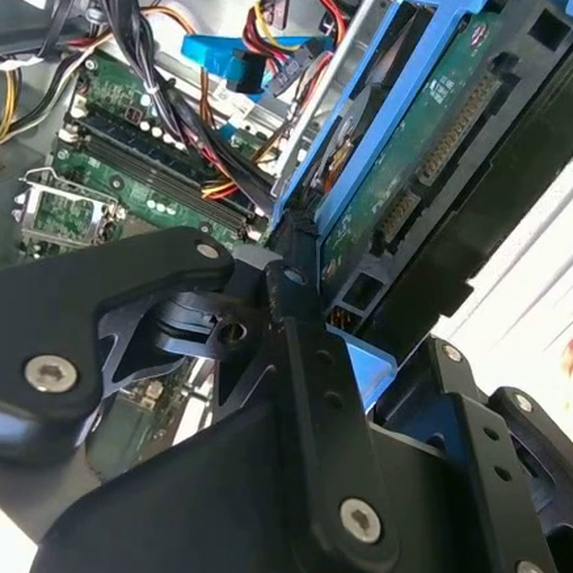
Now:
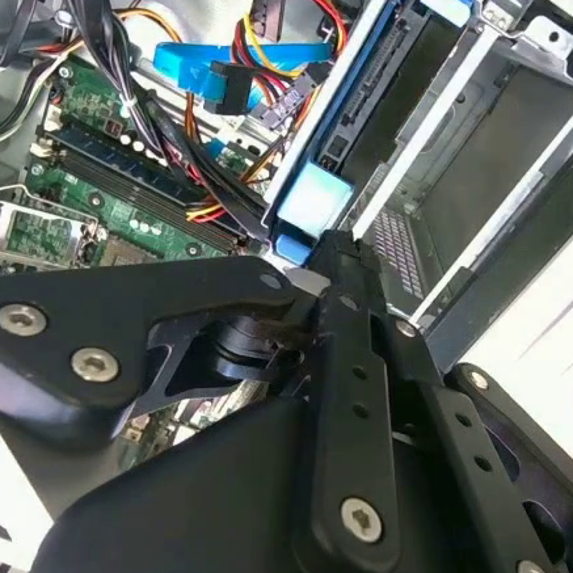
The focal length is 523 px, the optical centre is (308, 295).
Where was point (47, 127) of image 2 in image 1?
[74, 114]
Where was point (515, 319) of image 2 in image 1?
[503, 295]
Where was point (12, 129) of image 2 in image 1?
[41, 116]
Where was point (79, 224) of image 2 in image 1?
[100, 205]
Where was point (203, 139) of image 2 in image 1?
[217, 125]
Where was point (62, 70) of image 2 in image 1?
[88, 62]
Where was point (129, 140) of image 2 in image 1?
[148, 127]
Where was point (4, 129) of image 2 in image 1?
[34, 116]
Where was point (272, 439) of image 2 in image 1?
on the gripper
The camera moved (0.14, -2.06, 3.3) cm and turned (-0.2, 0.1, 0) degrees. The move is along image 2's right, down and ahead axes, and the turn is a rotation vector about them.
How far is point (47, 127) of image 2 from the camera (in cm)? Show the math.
In image 1: (74, 114)
Lens distortion: small
Without the rotation = (74, 114) rotated by (0.2, -0.1, 0) degrees = (73, 112)
Disparity in x = 73 - 47 = 26 px
Pixels from centre = 73 - 308 = -235 px
Depth = (focal length * move right - pixels from centre * move ahead) / disparity = (523 * 0.14 - (-235) * 3.3) / 26 = (73.22 - (-775.5)) / 26 = 848.72 / 26 = 32.6 cm
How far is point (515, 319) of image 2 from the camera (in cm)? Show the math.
In image 1: (503, 295)
Lens distortion: small
Without the rotation = (503, 295) rotated by (0.2, -0.1, 0) degrees = (502, 293)
Disparity in y = 293 - 319 = -26 px
Pixels from centre = 293 - 295 = -2 px
Depth = (focal length * move down - pixels from centre * move ahead) / disparity = (523 * (-2.06) - (-2) * 3.3) / (-26) = (-1077.38 - (-6.6)) / (-26) = -1070.78 / (-26) = 41.2 cm
